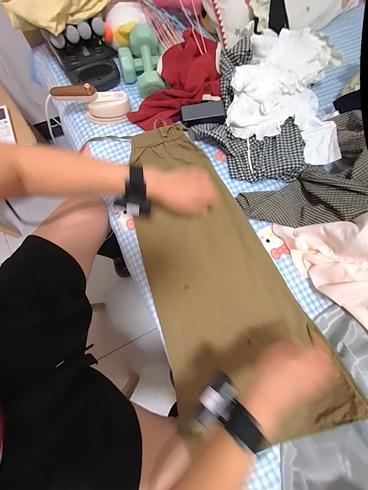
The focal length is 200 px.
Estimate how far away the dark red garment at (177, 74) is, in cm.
62.3
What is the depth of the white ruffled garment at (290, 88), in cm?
58.5
